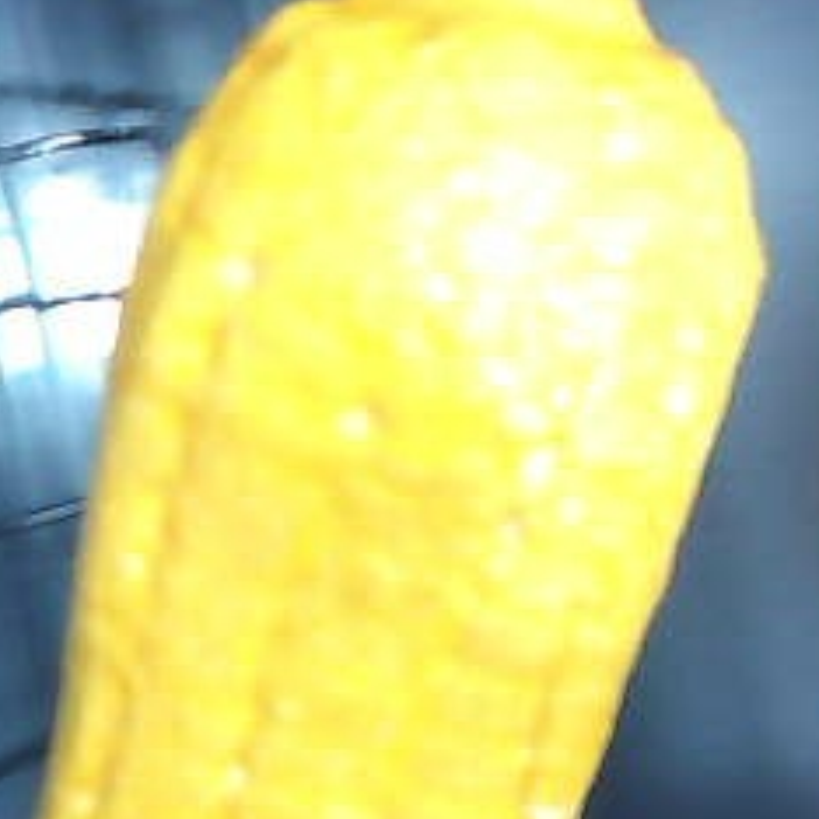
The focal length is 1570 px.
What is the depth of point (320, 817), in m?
0.099
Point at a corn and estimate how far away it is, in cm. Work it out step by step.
Pixel: (379, 645)
Endpoints: (66, 653), (584, 790)
Span in the image = √((584 − 66)² + (790 − 653)²) = 536 px
True span ≈ 3.4 cm
Distance from the camera = focal length × true span / span in the image = 1570 × 3.4 / 536 = 10.0 cm
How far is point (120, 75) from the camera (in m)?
0.310
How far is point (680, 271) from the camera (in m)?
0.091
